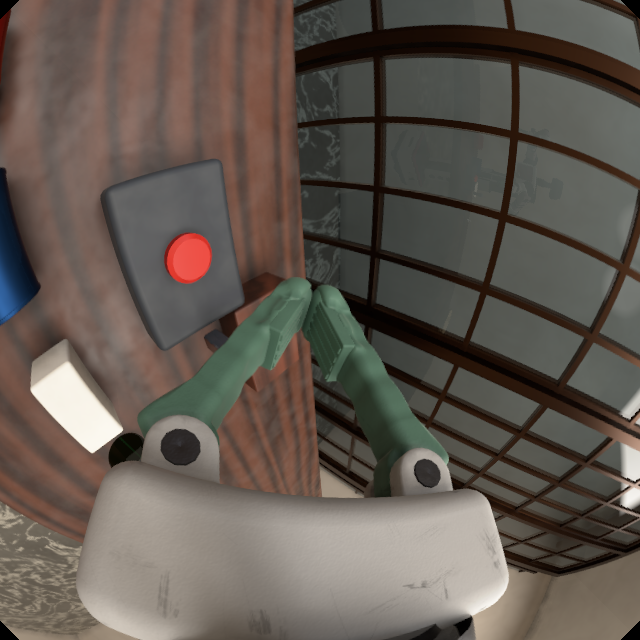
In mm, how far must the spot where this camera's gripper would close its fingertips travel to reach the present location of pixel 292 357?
272

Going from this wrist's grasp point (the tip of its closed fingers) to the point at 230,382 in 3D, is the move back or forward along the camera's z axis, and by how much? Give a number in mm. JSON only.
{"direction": "back", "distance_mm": 63}

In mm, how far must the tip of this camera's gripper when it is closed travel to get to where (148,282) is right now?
147

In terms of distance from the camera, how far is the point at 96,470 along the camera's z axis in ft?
0.711

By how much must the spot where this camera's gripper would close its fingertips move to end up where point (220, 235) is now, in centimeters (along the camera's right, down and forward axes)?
(-8.6, -7.1, 9.2)

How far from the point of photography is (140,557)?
20 millimetres

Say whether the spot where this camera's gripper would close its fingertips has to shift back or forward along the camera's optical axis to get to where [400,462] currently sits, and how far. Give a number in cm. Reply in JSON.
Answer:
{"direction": "back", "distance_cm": 7.2}

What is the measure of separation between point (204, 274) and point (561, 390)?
1.160 m

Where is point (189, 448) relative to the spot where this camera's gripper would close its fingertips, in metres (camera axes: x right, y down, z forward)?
(-0.022, 0.036, -0.087)

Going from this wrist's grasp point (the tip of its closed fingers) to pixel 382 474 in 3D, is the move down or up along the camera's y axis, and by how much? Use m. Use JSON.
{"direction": "down", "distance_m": 0.055}

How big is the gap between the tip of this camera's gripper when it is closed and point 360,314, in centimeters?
104.7

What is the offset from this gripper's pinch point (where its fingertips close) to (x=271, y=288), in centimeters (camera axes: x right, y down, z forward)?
(-5.2, -3.0, 18.1)

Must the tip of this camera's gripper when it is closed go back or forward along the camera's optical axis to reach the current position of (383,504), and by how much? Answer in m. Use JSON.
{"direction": "back", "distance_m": 0.093}

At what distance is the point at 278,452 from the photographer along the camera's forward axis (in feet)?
1.927

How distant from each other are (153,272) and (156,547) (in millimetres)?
213

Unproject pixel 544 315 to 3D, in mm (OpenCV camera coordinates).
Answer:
(735, -15, 647)

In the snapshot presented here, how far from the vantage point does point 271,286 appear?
321mm

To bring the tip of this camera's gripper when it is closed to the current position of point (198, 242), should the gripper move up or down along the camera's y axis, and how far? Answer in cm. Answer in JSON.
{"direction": "up", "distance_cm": 5.7}

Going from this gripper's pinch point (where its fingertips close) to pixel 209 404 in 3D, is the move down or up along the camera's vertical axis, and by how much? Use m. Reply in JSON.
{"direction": "down", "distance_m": 0.030}

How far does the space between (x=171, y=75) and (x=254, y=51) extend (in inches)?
4.39
